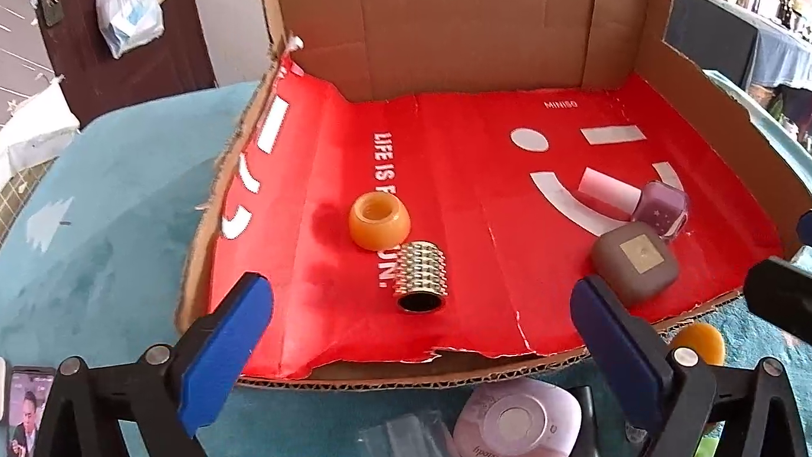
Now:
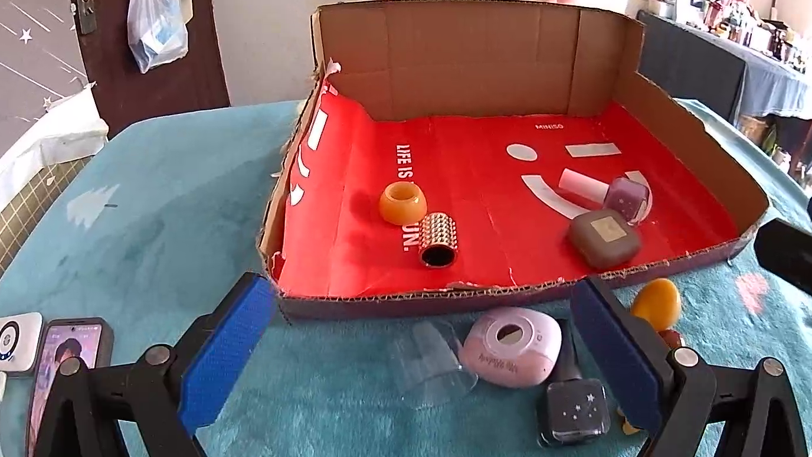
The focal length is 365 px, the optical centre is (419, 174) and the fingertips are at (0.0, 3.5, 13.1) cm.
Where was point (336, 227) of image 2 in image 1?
[292, 259]
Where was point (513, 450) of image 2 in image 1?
out of view
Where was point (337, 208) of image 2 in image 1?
[294, 231]
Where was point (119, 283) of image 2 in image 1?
[71, 320]
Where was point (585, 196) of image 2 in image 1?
[611, 204]
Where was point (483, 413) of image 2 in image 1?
out of view
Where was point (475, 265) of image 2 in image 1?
[471, 308]
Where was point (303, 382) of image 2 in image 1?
out of view
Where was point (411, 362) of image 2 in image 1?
out of view
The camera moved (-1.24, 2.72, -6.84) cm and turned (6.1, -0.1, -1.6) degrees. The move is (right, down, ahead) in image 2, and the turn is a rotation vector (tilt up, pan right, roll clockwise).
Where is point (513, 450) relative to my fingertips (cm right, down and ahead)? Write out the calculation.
In image 1: out of view, so can't triangulate
Depth ≈ 14.0 cm
Right of the camera ≈ 4.7 cm
Down from the camera ≈ 13.9 cm
From the fingertips = (right, down, depth) - fingertips = (4.7, 13.9, 14.0) - (0.0, 3.5, 13.1) = (4.7, 10.4, 0.9) cm
Would the fingertips close on that exact spot? no
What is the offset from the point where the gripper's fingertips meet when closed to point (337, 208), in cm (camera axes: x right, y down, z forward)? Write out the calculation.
In image 1: (294, 231)
Lens distortion: small
Corrected for the turn = (294, 231) rotated by (-6.1, 0.1, 1.6) degrees = (290, 268)
Shift in y = 268 - 208 = 60 px
Pixels from centre = 268 - 174 = 94 px
Depth = (focal length × move down - pixels from centre × move ahead) / shift = (365 × 2.72 - 94 × (-6.84)) / 60 = (992.8 - (-642.96)) / 60 = 1635.76 / 60 = 27.3 cm
Right of the camera ≈ -6.3 cm
Down from the camera ≈ 2.6 cm
From the fingertips = (right, down, depth) - fingertips = (-6.3, 2.6, 27.3) - (0.0, 3.5, 13.1) = (-6.3, -0.9, 14.2) cm
Would the fingertips close on that exact spot? no
